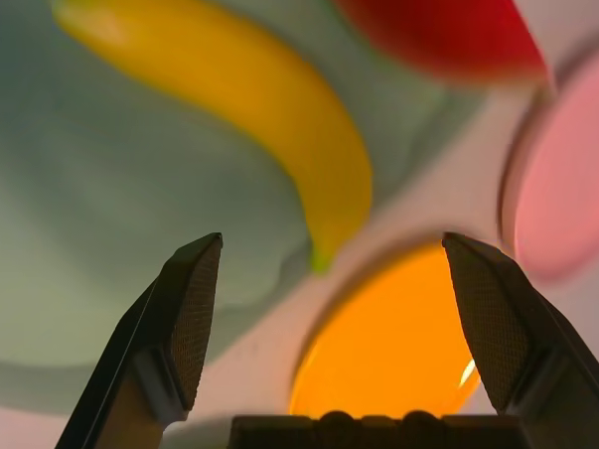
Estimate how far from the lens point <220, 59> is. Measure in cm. 14.9 cm
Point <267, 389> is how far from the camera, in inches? 8.9 in
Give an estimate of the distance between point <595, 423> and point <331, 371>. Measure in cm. 18.5 cm
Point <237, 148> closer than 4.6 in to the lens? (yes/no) No
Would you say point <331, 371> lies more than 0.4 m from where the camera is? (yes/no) No
